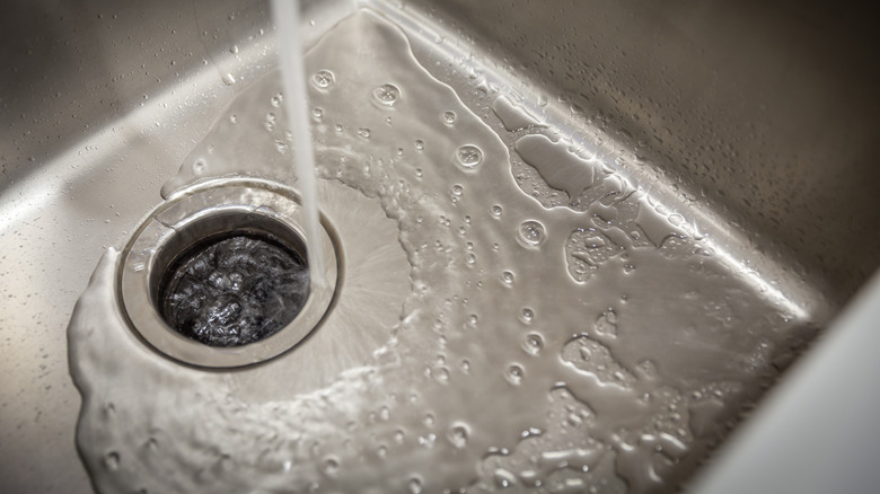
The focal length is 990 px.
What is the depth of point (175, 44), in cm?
55.6
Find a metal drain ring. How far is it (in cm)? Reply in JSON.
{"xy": [202, 226], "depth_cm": 52.6}
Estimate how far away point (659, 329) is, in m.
0.500
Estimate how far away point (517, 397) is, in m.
0.479
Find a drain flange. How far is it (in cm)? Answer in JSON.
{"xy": [226, 275], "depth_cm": 52.1}
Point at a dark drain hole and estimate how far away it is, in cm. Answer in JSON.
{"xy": [234, 290], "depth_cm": 51.6}
